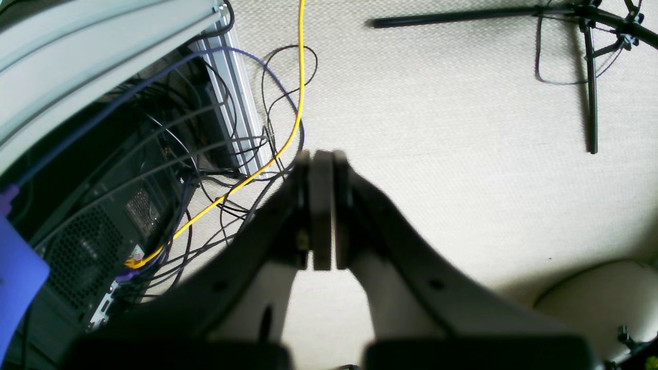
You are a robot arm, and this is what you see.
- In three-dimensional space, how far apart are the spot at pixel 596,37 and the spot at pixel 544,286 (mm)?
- approximately 1086 millimetres
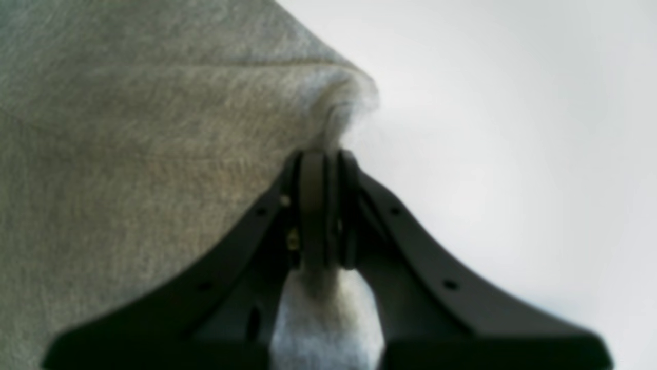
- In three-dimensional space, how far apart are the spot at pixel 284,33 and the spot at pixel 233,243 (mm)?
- approximately 92 millimetres
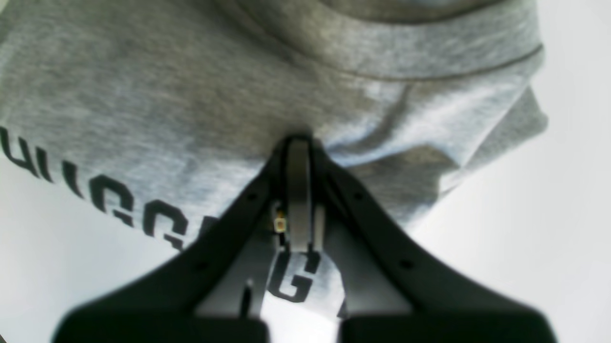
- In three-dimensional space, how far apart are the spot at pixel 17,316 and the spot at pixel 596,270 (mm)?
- approximately 407 millimetres
